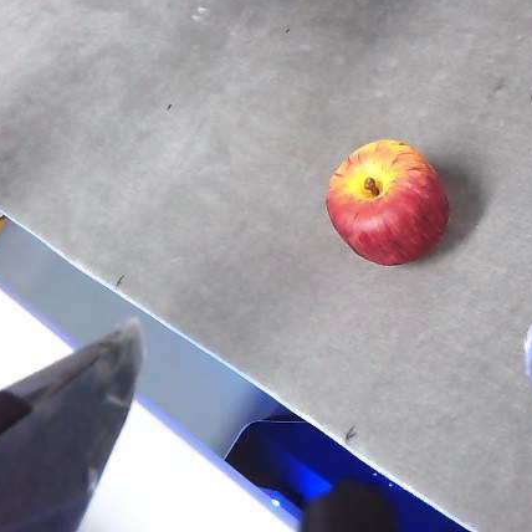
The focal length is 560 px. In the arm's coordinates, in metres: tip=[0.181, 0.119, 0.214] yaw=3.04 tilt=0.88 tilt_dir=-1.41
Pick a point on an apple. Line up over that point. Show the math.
Apple: at (385, 193)
Going straight down, the gripper lands at: (447, 444)
Error right in the picture ≈ -0.016 m
Error up in the picture ≈ 0.125 m
Picture right, in the arm's axes = (cos(yaw), sin(yaw)) = (cos(3.04), sin(3.04)) = (-0.995, 0.101)
Picture up, in the arm's axes = (-sin(yaw), cos(yaw)) = (-0.101, -0.995)
Move = error right × picture right + error up × picture up = -0.016 × (-0.995, 0.101) + 0.125 × (-0.101, -0.995) = (0.003, -0.126) m
Target = tip + move = (0.181, 0.119) + (0.003, -0.126) = (0.184, -0.007) m
Distance to move = √(0.003² + (-0.126)²) = 0.126 m
Lined up to begin with (within 0.02 m)? 0.126 ≥ 0.02, so no
